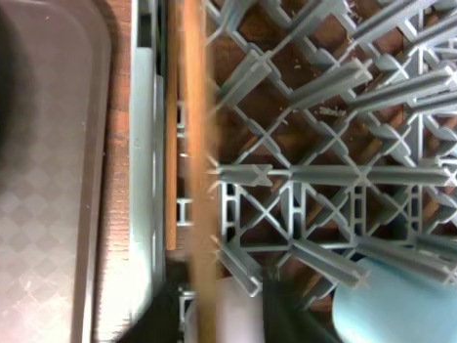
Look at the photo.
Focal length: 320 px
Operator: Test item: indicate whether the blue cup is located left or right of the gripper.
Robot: Right
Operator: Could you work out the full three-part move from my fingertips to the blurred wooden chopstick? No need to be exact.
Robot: Left 1 cm / up 2 cm / forward 6 cm
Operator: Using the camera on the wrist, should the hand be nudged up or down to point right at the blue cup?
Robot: Down
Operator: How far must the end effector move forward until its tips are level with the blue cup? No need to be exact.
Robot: 5 cm
